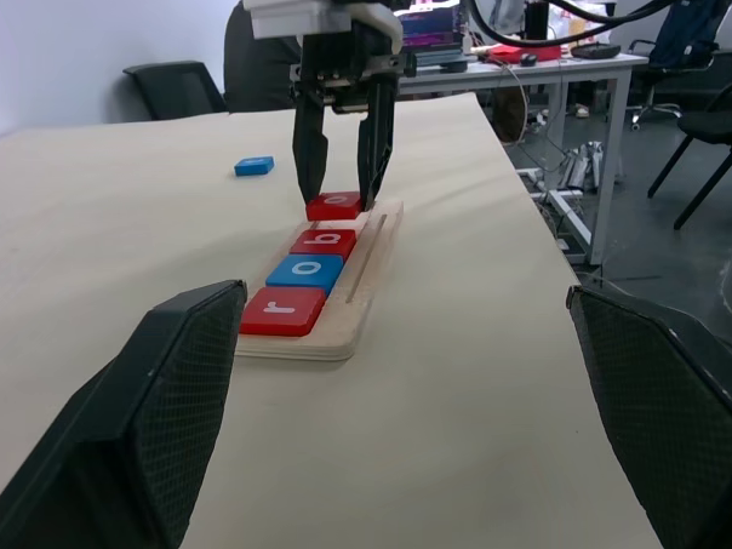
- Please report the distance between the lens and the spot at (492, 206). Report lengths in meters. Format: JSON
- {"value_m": 0.306}
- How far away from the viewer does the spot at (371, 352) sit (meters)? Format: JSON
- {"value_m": 0.184}
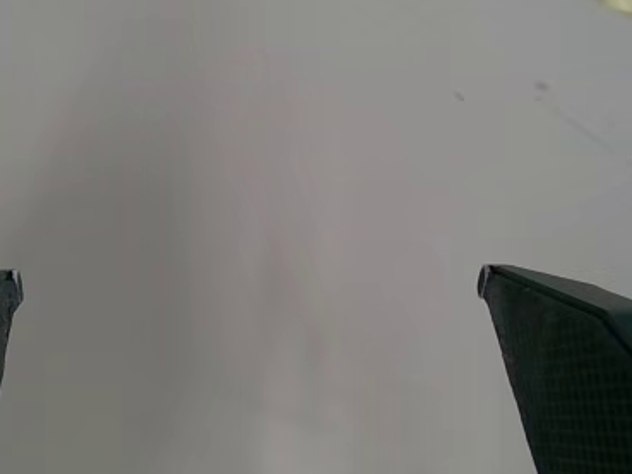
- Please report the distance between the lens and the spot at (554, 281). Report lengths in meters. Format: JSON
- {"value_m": 0.097}
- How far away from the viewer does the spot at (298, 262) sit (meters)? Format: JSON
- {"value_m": 0.236}
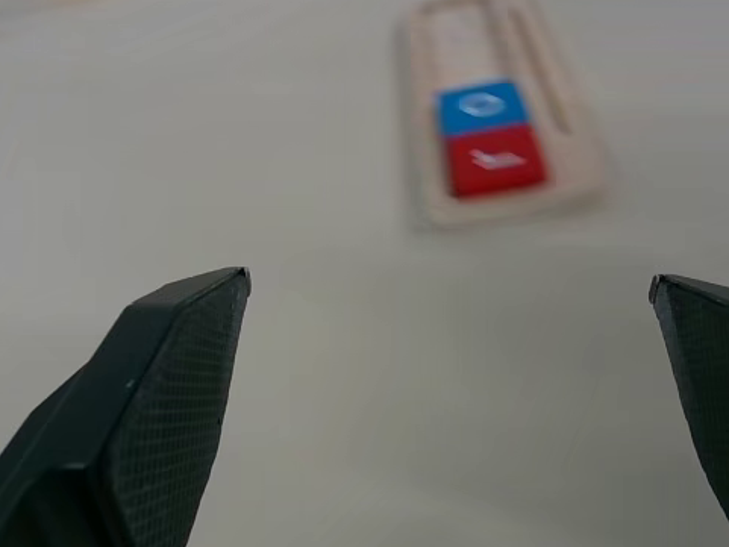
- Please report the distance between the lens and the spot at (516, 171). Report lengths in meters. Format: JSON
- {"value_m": 0.205}
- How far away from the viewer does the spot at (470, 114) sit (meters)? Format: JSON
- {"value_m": 0.233}
